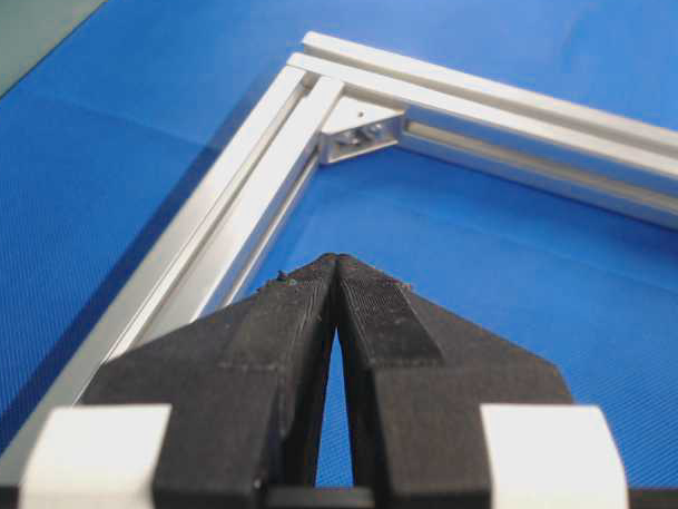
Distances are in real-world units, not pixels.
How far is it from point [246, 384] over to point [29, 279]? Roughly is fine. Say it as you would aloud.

twenty-one centimetres

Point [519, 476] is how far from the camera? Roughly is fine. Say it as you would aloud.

six centimetres

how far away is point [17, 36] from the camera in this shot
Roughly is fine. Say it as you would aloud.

thirty-four centimetres

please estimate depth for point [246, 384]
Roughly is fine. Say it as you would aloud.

seven centimetres

